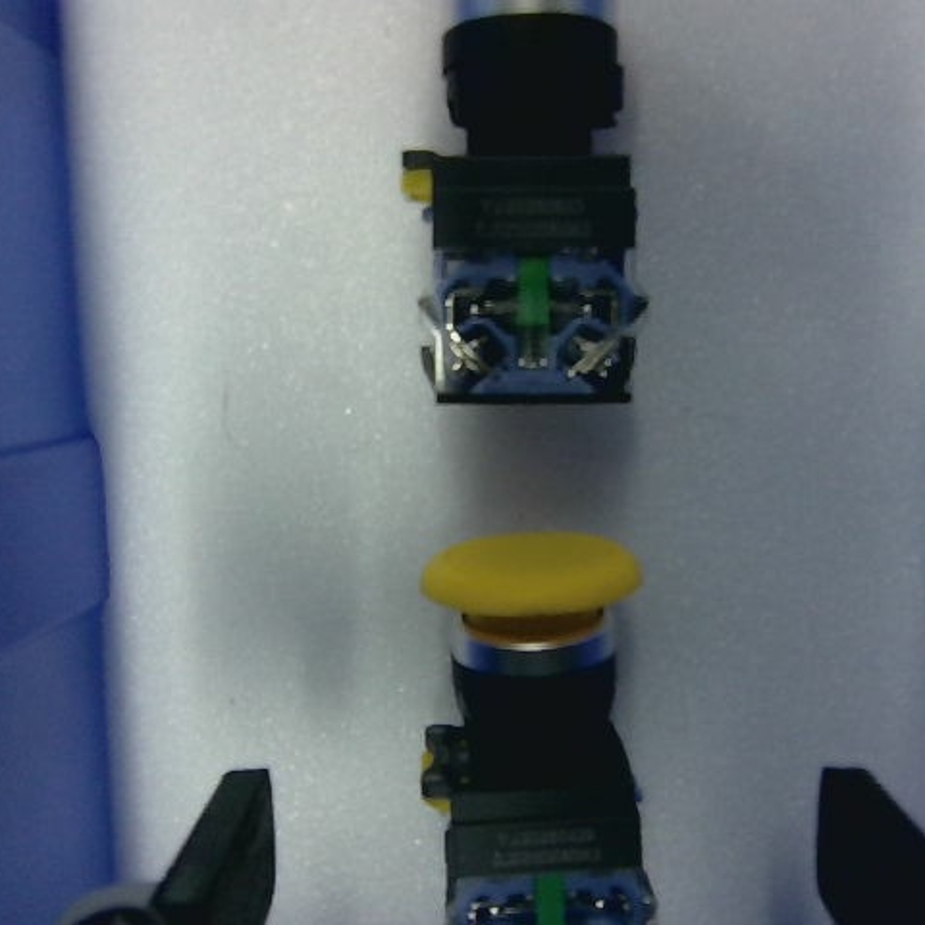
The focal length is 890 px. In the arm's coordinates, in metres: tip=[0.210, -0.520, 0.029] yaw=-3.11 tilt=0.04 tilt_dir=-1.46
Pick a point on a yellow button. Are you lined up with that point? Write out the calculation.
Yellow button: at (530, 579)
Spot straight below the gripper: (554, 786)
Offset right in the image ≈ -0.003 m
Offset up in the image ≈ 0.038 m
Image right, in the arm's axes = (cos(yaw), sin(yaw)) = (cos(-3.11), sin(-3.11)) = (-1.000, -0.032)
Image up, in the arm's axes = (-sin(yaw), cos(yaw)) = (0.032, -1.000)
Move = offset right × image right + offset up × image up = -0.003 × (-1.000, -0.032) + 0.038 × (0.032, -1.000) = (0.004, -0.038) m
New position = tip + move = (0.210, -0.520) + (0.004, -0.038) = (0.214, -0.558) m
Distance to move = √(0.004² + (-0.038)²) = 0.038 m
Lined up (within 0.02 m)? 0.038 ≥ 0.02, so no
